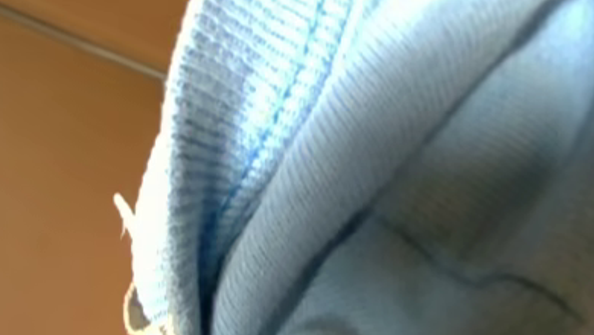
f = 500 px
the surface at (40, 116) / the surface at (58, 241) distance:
13.9 cm
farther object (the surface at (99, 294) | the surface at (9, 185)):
the surface at (99, 294)
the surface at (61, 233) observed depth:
54.0 cm
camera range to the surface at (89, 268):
56.5 cm
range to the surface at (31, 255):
51.5 cm
